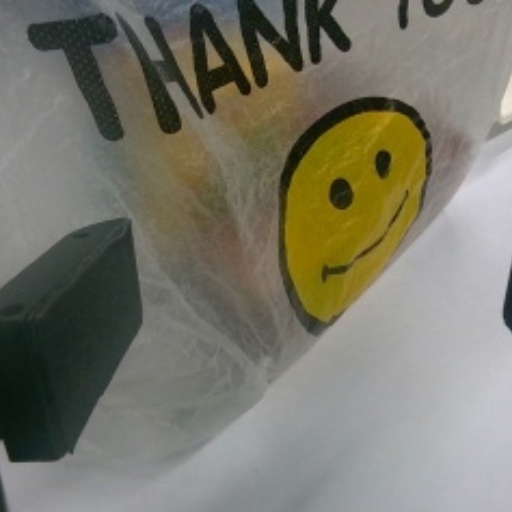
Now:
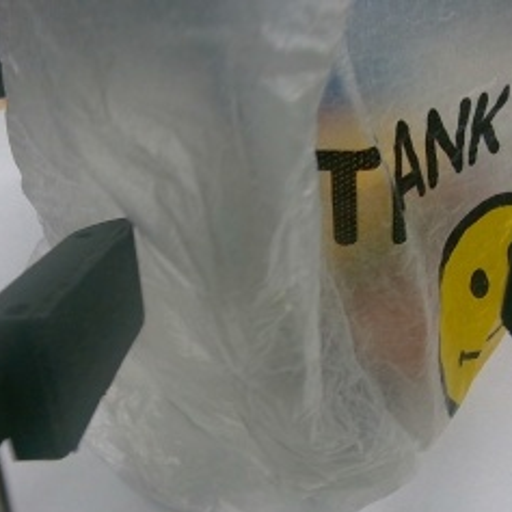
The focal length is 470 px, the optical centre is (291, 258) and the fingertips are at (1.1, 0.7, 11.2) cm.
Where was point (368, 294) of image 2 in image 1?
[161, 196]
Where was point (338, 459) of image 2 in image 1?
[169, 378]
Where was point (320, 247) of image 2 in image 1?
[87, 145]
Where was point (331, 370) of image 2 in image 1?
[147, 284]
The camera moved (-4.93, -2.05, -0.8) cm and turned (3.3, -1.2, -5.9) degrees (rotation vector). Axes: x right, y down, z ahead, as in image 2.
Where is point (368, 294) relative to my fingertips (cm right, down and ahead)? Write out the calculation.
Same point in image 1: (161, 196)
Lens distortion: small
Without the rotation = (161, 196) rotated by (-3.3, 1.2, 5.9) degrees = (178, 211)
Parallax in x = 178 - 368 = -190 px
Pixels from centre = 178 - 291 = -113 px
Depth = (focal length * move right - pixels from centre * move ahead) / parallax = (470 * (-4.93) - (-113) * (-0.8)) / (-190) = (-2317.1 - 90.4) / (-190) = -2407.5 / (-190) = 12.7 cm
Right of the camera = (x - centre x) * depth / focal length = (368 - 291) * 12.7 / 470 = 2.1 cm
Down from the camera = (y - centre y) * depth / focal length = (294 - 258) * 12.7 / 470 = 1.0 cm
From the fingertips = (right, down, depth) - fingertips = (2.1, 1.0, 12.7) - (1.1, 0.7, 11.2) = (1.0, 0.3, 1.5) cm
Between the fingers? maybe
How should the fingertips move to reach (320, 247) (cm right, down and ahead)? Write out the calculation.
Same point in image 1: (87, 145)
Lens distortion: small
Without the rotation = (87, 145) rotated by (-3.3, 1.2, 5.9) degrees = (112, 155)
Parallax in x = 112 - 320 = -208 px
Pixels from centre = 112 - 291 = -179 px
Depth = (focal length * move right - pixels from centre * move ahead) / parallax = (470 * (-4.93) - (-179) * (-0.8)) / (-208) = (-2317.1 - 143.2) / (-208) = -2460.3 / (-208) = 11.8 cm
Right of the camera = (x - centre x) * depth / focal length = (320 - 291) * 11.8 / 470 = 0.7 cm
Down from the camera = (y - centre y) * depth / focal length = (247 - 258) * 11.8 / 470 = -0.3 cm
From the fingertips = (right, down, depth) - fingertips = (0.7, -0.3, 11.8) - (1.1, 0.7, 11.2) = (-0.4, -1.0, 0.6) cm
Between the fingers? maybe
